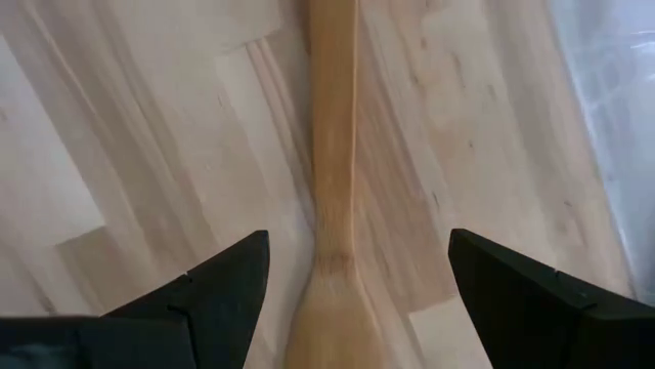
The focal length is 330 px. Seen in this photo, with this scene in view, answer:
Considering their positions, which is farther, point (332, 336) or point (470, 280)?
point (332, 336)

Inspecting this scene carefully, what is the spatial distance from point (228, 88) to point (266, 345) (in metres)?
0.145

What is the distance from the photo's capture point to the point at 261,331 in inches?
7.46

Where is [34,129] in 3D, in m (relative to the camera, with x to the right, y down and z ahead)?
(-0.152, -0.028, 0.166)

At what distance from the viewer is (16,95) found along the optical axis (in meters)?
0.163

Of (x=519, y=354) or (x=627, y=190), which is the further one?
(x=627, y=190)

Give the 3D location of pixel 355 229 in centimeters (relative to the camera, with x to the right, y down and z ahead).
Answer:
(1.2, 2.4, 18.1)

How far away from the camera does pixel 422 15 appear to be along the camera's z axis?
0.537ft

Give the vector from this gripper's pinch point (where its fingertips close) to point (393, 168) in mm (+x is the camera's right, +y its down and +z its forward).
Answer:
(21, -27, 67)

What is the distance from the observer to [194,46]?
0.532ft

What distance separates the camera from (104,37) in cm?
16.0

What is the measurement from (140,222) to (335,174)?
0.353ft

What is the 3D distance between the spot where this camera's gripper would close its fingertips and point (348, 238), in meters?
0.070

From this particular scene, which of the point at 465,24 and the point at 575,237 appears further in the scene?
the point at 575,237

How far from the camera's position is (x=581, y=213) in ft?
0.605

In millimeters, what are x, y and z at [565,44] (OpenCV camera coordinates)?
(119, -72, 168)

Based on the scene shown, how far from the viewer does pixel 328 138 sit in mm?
166

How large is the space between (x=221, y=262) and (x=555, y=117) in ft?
0.597

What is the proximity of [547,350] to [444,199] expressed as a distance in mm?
119

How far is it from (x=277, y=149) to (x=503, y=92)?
121mm

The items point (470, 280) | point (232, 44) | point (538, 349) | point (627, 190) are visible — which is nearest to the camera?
point (538, 349)

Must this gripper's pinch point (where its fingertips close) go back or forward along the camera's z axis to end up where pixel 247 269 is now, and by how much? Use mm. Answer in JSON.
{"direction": "back", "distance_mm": 26}

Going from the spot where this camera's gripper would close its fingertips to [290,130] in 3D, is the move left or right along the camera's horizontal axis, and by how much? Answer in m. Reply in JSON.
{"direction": "left", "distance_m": 0.033}

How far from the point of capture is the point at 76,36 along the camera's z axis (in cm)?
15.9

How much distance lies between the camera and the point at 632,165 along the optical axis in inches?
7.11

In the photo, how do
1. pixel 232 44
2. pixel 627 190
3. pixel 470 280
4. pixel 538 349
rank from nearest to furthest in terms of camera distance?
pixel 538 349
pixel 470 280
pixel 232 44
pixel 627 190
